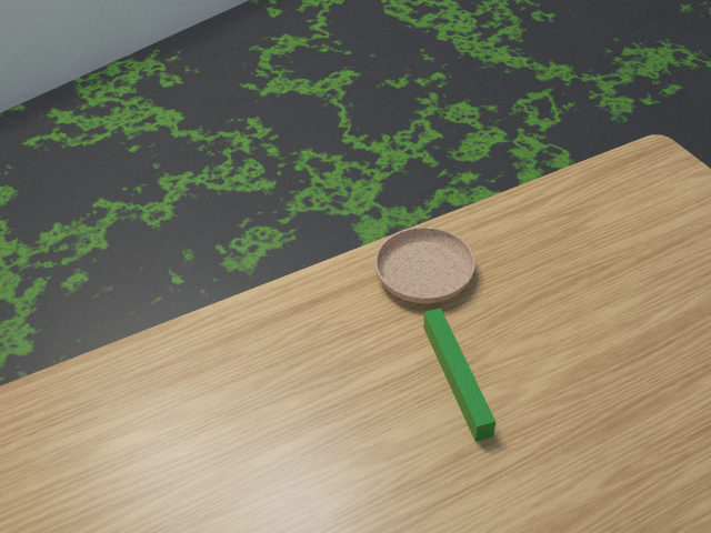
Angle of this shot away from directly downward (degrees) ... 44°
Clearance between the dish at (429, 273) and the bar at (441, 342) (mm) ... 13 mm
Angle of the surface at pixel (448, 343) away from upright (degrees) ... 90°
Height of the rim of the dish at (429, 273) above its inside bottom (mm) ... 10 mm
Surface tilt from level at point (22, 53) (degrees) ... 90°
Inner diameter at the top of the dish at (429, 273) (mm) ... 69 mm
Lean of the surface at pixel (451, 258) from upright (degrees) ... 89°
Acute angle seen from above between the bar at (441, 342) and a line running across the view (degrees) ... 74°
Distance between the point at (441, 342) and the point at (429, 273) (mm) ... 76 mm
